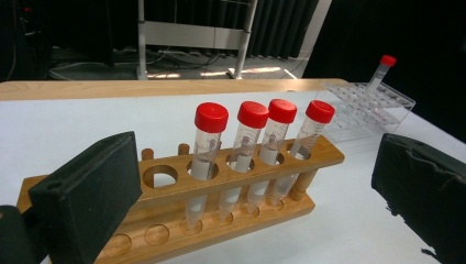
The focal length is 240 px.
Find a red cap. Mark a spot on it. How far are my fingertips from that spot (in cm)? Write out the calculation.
Where the fingertips would meet: at (253, 148), depth ≈ 11.4 cm
Red cap: at (211, 119), depth ≈ 14.4 cm
Forward = object depth - fingertip depth = 14.4 - 11.4 = 3.0 cm
Right of the fingertips ≈ -2.2 cm
Down from the fingertips ≈ -1.5 cm
Total distance = sqrt(forward^2 + right^2 + down^2) = sqrt(3.0^2 + (-2.2)^2 + (-1.5)^2) = 4.0 cm
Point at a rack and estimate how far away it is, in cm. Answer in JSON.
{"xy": [153, 238], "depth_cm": 19.8}
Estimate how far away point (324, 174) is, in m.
0.327
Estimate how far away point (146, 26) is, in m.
1.534
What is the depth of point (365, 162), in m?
0.368
